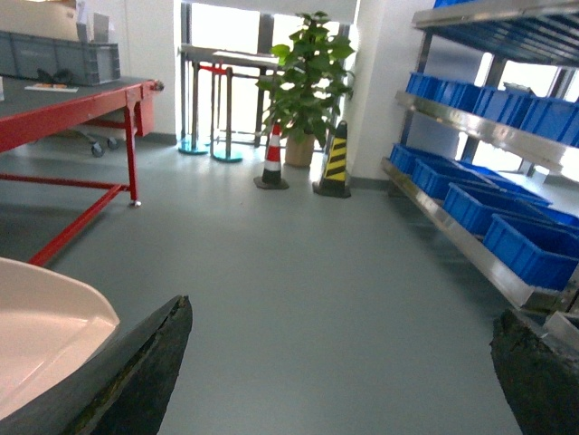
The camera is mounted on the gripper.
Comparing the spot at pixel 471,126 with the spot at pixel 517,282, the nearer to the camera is the spot at pixel 517,282.
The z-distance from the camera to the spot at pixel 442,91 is 2.4 m.
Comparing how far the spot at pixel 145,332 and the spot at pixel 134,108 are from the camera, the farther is the spot at pixel 134,108.
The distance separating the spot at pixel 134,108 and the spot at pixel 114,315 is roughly 2.5 m.
